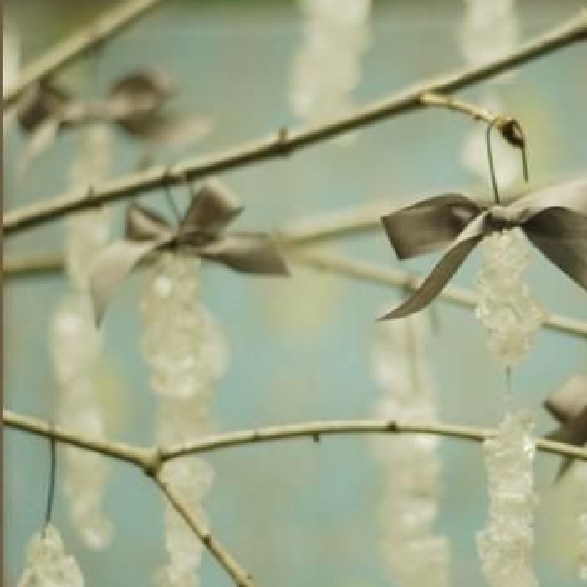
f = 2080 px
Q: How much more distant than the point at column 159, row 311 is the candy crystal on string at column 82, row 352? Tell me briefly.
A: The candy crystal on string at column 82, row 352 is 4.8 inches farther back.
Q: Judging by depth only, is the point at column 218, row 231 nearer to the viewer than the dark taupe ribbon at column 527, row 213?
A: No.
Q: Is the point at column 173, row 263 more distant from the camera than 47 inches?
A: No.
